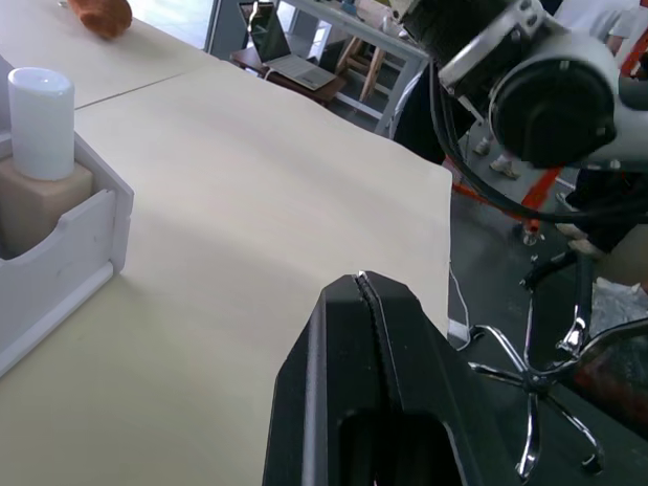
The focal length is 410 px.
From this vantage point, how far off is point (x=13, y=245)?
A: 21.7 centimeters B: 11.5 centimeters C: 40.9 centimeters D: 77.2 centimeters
A
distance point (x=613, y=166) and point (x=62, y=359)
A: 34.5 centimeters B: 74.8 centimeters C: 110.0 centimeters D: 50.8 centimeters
A
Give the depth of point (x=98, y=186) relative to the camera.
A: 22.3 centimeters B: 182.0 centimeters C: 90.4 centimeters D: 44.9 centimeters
A
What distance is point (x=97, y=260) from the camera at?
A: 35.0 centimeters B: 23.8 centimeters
B
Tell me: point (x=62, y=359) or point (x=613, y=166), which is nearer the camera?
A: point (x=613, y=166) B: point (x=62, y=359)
B
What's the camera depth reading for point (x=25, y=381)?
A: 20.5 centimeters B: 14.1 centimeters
A
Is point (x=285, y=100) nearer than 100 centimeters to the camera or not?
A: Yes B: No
A
